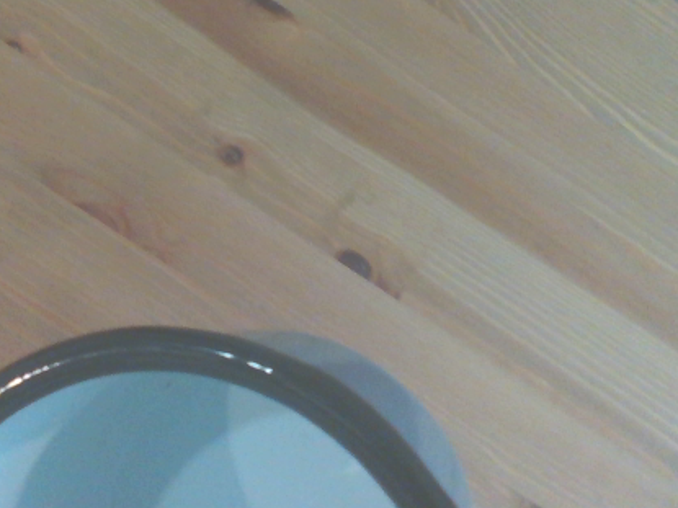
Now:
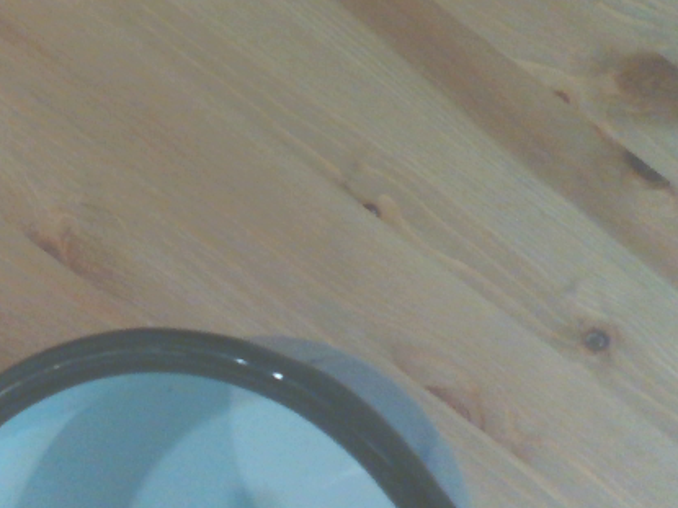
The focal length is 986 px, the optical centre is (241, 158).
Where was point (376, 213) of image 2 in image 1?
[19, 48]
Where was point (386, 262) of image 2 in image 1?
[29, 94]
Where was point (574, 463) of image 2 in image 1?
[214, 261]
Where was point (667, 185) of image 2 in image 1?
[289, 16]
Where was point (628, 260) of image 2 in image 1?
[257, 82]
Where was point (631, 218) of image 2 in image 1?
[259, 45]
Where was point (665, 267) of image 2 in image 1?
[292, 86]
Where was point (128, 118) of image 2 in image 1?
out of view
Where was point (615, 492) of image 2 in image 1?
[253, 284]
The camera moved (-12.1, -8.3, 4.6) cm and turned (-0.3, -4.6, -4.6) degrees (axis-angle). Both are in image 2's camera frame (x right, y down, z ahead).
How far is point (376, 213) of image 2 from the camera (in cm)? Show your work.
Match in image 1: (19, 48)
Lens distortion: small
With the camera's turn undone = (19, 48) rotated by (0.3, 4.6, 4.6) degrees = (110, 30)
Shift in x = 110 - 376 = -266 px
Pixels from centre = 110 - 241 = -131 px
Depth = (focal length * move right - pixels from centre * move ahead) / shift = (986 * (-12.1) - (-131) * 4.6) / (-266) = (-11930.6 - (-602.6)) / (-266) = -11328 / (-266) = 42.6 cm
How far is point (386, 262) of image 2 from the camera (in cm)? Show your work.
Match in image 1: (29, 94)
Lens distortion: small
With the camera's turn undone = (29, 94) rotated by (0.3, 4.6, 4.6) degrees = (116, 76)
Shift in x = 116 - 386 = -270 px
Pixels from centre = 116 - 241 = -125 px
Depth = (focal length * move right - pixels from centre * move ahead) / shift = (986 * (-12.1) - (-125) * 4.6) / (-270) = (-11930.6 - (-575)) / (-270) = -11355.6 / (-270) = 42.1 cm
